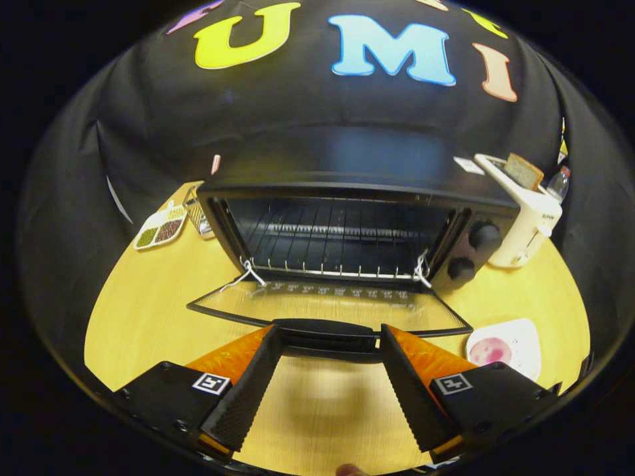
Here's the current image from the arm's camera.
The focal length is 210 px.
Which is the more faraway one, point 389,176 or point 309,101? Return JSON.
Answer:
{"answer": "point 309,101"}
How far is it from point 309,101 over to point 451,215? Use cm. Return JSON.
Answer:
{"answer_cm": 51.0}
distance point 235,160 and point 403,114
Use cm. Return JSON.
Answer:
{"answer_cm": 50.6}
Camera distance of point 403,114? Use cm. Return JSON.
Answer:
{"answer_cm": 46.8}
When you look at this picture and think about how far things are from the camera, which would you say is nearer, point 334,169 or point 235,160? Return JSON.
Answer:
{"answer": "point 334,169"}
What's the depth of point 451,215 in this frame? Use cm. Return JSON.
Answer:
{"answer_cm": 18.3}
